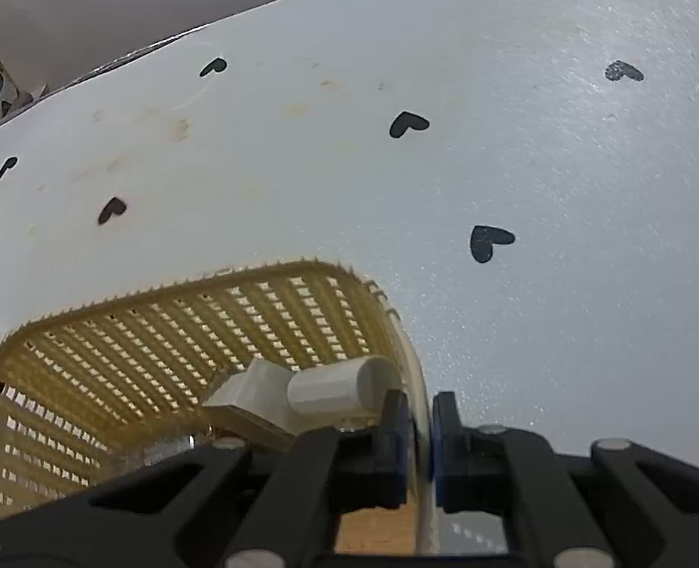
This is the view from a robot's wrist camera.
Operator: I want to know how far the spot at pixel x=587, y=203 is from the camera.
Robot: 29.0cm
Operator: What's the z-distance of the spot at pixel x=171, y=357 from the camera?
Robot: 21.0cm
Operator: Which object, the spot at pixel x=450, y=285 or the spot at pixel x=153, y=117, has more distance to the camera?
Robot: The spot at pixel x=153, y=117
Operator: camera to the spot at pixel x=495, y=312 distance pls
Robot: 27.1cm
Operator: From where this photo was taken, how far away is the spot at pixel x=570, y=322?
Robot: 25.6cm
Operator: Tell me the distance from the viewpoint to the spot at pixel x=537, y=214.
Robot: 29.6cm
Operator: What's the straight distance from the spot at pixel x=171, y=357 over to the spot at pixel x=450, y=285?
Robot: 14.7cm
